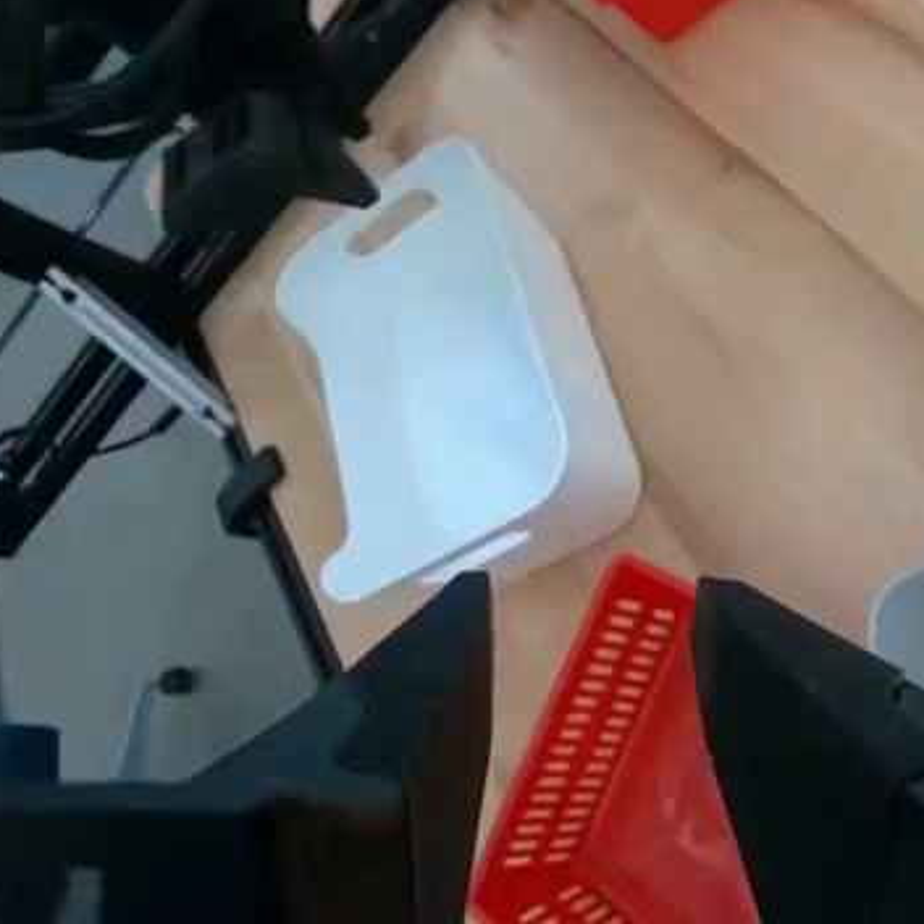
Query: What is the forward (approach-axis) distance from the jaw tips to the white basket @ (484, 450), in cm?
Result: roughly 32.4 cm
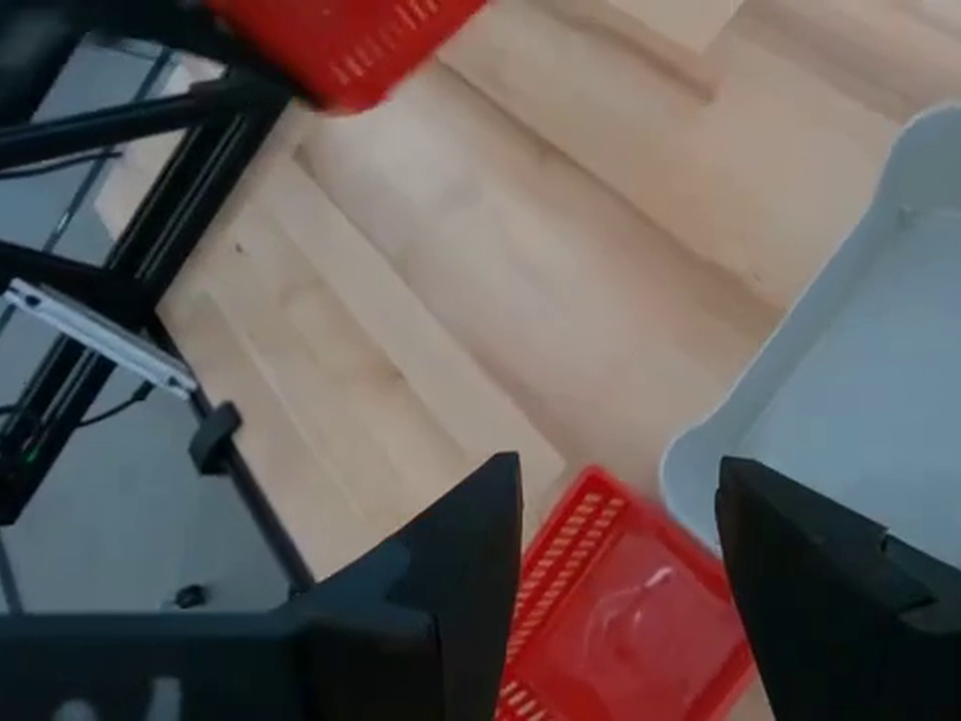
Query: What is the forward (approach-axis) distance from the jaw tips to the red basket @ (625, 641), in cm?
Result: roughly 17.5 cm
